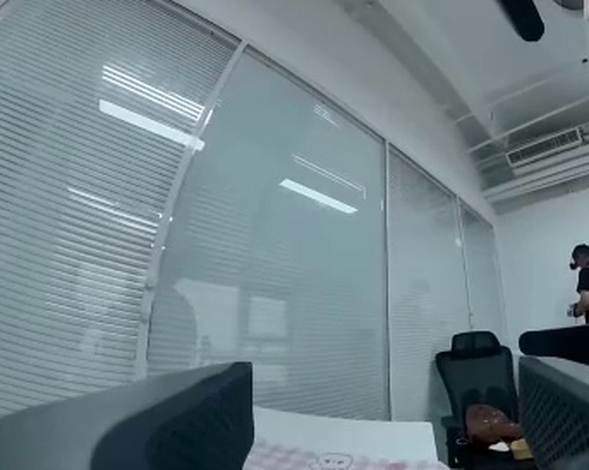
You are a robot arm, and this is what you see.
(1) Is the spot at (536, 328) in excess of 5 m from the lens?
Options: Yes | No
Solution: No
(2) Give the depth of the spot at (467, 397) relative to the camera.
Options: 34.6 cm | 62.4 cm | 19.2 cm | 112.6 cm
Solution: 112.6 cm
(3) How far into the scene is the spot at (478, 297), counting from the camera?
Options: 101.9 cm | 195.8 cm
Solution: 195.8 cm
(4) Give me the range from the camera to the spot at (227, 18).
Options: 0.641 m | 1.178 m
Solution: 1.178 m
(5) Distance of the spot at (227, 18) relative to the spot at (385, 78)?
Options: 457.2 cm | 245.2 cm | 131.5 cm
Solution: 131.5 cm
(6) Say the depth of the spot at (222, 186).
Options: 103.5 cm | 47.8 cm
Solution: 103.5 cm
